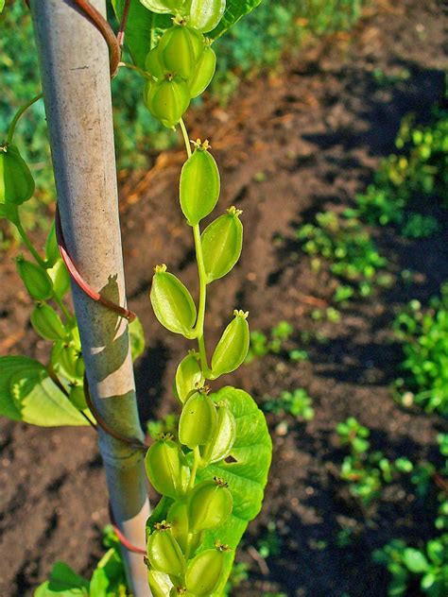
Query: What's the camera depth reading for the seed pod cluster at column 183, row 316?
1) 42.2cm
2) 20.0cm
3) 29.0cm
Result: 3
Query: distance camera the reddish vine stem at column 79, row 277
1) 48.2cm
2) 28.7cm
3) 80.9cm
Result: 2
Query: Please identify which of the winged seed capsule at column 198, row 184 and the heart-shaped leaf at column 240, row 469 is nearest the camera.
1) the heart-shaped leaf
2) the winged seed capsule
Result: 2
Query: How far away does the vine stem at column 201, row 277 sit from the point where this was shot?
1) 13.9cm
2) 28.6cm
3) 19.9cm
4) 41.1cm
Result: 2
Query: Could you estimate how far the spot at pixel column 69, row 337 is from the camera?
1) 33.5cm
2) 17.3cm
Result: 1
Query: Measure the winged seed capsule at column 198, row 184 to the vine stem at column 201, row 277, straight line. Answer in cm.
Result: 2.6cm
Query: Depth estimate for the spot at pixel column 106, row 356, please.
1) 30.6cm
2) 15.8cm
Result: 1
